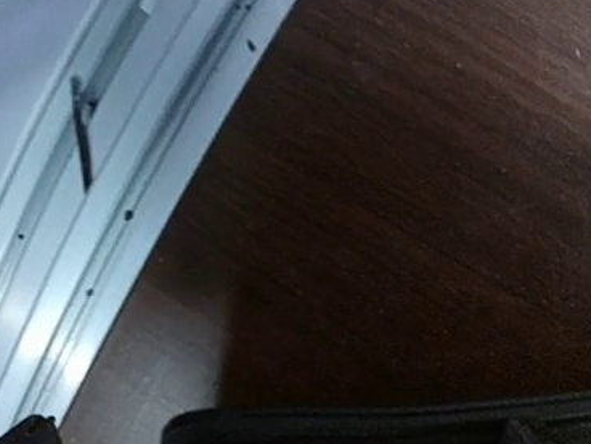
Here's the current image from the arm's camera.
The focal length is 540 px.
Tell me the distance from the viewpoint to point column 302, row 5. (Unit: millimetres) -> 141 mm
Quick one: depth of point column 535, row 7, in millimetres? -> 143 mm
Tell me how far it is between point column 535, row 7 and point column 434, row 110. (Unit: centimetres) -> 4.7 cm
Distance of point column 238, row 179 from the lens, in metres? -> 0.147 m
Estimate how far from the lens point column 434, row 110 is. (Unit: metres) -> 0.146 m
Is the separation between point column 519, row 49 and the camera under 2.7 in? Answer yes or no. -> no
